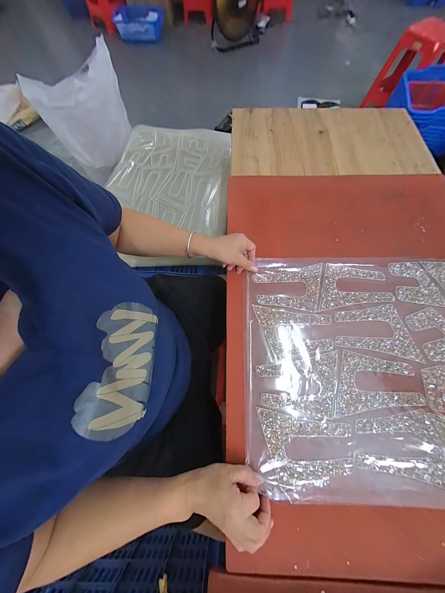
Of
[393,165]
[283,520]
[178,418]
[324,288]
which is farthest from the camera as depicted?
[393,165]

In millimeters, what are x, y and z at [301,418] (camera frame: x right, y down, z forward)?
(138, 215, 347)

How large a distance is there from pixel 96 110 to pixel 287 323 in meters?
1.216

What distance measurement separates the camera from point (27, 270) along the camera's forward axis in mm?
166

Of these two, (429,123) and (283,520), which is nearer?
(283,520)

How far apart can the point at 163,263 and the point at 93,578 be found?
939mm

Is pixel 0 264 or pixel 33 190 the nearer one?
pixel 0 264

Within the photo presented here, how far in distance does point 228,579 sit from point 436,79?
8.261 feet

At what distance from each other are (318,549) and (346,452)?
0.438 ft

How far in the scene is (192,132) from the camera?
0.847 meters

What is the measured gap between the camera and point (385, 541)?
0.291m

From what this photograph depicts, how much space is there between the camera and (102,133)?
920 mm

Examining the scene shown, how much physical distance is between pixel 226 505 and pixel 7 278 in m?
0.369

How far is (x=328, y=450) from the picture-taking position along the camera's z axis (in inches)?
13.08

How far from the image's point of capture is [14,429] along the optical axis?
0.152m

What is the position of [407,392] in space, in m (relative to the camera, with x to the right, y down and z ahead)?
(0.335, 0.174, 0.356)

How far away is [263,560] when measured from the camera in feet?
0.943

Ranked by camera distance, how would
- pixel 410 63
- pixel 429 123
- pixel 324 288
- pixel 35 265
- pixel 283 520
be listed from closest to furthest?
1. pixel 35 265
2. pixel 283 520
3. pixel 324 288
4. pixel 429 123
5. pixel 410 63

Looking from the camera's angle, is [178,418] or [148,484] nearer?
[148,484]

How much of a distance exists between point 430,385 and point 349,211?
1.441ft

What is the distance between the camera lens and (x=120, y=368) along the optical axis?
0.236m

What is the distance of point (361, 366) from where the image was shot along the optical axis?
374 millimetres

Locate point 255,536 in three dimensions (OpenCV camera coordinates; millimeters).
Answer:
(45, 327, 269)
